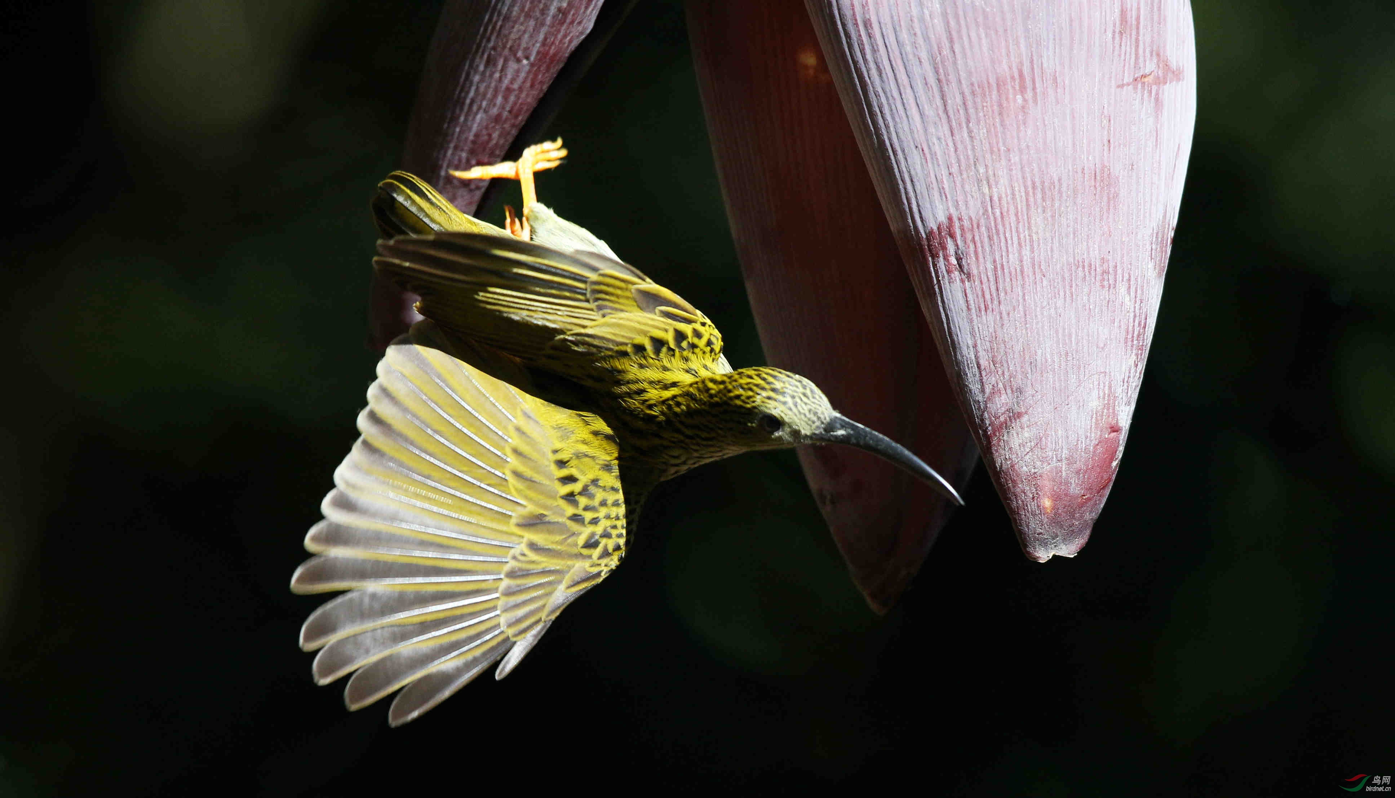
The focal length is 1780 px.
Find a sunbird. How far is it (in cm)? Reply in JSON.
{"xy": [519, 441], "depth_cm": 46.2}
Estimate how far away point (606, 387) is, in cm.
45.3
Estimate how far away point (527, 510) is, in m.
0.467
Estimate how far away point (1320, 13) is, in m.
0.689
